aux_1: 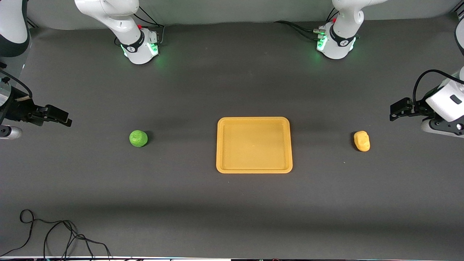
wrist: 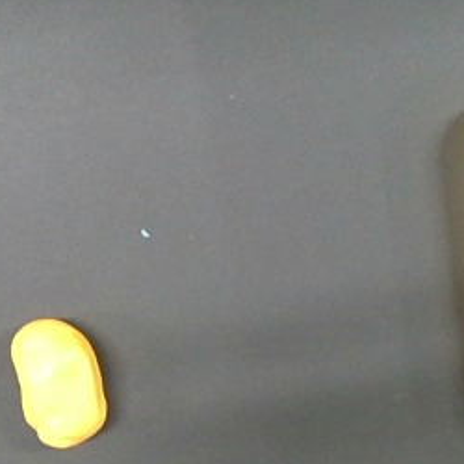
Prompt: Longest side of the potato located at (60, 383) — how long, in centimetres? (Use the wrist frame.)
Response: 9.3

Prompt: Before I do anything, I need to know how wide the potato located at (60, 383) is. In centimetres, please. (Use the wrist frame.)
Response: 5.9

